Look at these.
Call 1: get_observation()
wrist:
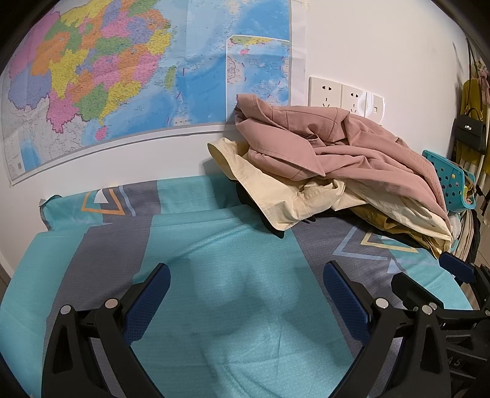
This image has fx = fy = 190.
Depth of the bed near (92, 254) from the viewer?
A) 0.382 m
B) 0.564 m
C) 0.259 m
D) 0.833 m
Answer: C
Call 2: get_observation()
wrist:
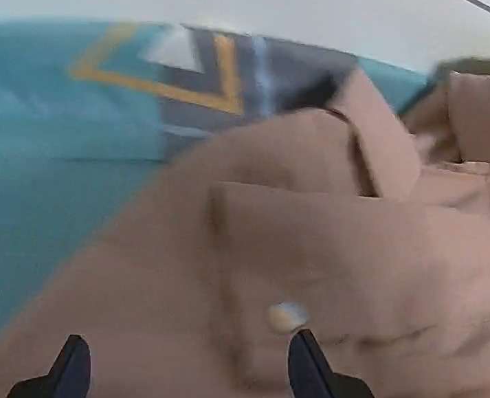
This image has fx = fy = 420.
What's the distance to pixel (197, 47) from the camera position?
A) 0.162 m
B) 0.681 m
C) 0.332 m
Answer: C
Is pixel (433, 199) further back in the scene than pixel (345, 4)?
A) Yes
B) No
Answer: B
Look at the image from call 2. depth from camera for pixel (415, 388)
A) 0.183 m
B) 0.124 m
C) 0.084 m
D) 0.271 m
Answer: A
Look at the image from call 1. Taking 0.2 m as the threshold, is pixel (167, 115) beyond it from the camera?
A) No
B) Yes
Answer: B
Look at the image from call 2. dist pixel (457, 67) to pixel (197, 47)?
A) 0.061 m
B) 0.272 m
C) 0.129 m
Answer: B
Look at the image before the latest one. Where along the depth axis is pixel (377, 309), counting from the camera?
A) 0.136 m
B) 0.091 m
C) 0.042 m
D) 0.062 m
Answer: D
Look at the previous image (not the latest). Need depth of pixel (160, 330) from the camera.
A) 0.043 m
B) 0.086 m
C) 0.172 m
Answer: C
